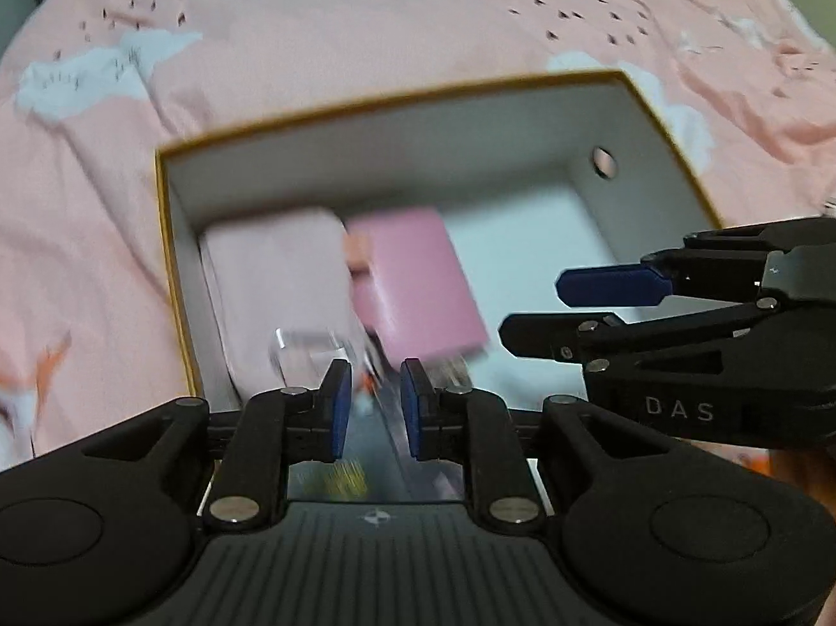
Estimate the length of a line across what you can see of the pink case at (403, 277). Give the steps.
Physical size ≈ 10.0 cm
Opposite edges: (378, 212), (436, 359)
Size in the image = √((436 - 378)² + (359 - 212)²) = 158 px
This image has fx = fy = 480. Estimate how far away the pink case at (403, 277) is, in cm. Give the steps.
Depth = focal length × physical size / size in the image = 480 × 10.0 / 158 = 30.4 cm
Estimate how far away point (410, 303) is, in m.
0.287
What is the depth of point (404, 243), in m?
0.303
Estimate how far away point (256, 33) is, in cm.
34.5
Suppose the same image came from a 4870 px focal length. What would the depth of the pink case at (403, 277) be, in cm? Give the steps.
Depth = focal length × physical size / size in the image = 4870 × 10.0 / 158 = 308.2 cm
